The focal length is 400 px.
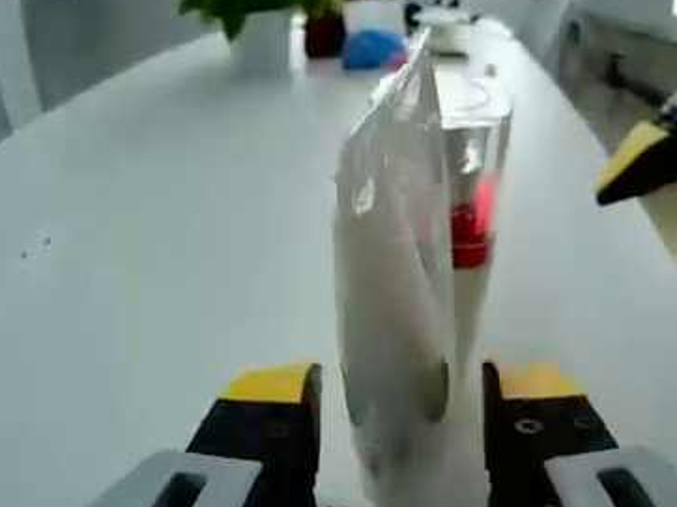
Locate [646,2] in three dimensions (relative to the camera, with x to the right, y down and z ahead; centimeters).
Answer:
(161.6, -128.4, 131.1)

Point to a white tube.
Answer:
(393, 296)

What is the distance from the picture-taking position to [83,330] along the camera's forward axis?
251mm

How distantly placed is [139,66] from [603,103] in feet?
7.01

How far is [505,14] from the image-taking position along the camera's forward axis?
61.99 inches

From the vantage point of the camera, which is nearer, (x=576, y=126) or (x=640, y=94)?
(x=576, y=126)

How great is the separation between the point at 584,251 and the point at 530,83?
475 millimetres

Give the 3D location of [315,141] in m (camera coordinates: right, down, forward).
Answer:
(-0.029, -0.131, 0.457)

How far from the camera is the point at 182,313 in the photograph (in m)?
0.26

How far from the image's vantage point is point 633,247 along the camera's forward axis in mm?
265

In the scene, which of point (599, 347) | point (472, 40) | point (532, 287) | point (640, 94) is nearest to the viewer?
point (599, 347)

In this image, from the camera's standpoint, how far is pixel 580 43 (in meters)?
1.52

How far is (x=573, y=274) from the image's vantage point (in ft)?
0.84

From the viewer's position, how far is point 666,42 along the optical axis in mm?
1355

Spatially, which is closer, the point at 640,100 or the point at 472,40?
the point at 472,40

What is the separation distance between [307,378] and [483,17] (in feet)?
5.36

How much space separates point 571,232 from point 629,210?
8.3 cm

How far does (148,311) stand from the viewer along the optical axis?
265 millimetres
